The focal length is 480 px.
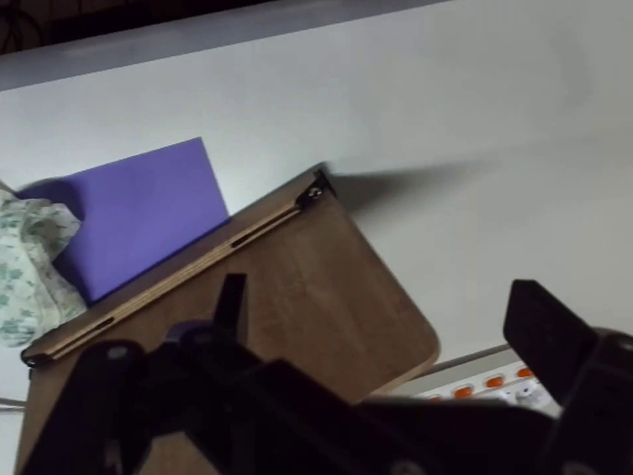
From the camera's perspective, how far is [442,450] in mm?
85

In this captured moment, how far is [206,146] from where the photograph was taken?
528 millimetres

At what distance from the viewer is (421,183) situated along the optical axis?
583 mm

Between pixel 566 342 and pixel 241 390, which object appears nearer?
pixel 241 390

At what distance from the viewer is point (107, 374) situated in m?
0.098

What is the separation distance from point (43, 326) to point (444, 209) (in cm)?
48.1

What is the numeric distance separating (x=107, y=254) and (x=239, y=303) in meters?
0.462

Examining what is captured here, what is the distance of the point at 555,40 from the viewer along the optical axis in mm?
562

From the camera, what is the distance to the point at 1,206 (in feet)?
1.632

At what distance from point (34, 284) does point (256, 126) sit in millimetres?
285

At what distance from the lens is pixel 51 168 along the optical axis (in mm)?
508

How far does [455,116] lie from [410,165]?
0.075 metres

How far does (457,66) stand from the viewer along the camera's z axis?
1.809 feet

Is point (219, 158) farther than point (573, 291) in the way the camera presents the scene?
No

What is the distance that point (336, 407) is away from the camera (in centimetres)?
8.6

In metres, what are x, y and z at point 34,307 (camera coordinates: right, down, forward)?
(-0.298, 0.074, 0.495)

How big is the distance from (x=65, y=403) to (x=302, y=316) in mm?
337

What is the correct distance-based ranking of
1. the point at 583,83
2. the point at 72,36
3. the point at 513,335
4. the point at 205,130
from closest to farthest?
the point at 513,335, the point at 205,130, the point at 583,83, the point at 72,36

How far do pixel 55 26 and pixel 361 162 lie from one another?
930mm

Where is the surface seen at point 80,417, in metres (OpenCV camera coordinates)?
(-0.043, 0.033, 0.085)

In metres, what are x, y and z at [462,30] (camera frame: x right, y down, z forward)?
(0.159, -0.226, 0.541)

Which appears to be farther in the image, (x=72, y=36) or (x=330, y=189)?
(x=72, y=36)

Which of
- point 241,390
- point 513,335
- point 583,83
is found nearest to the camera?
point 241,390
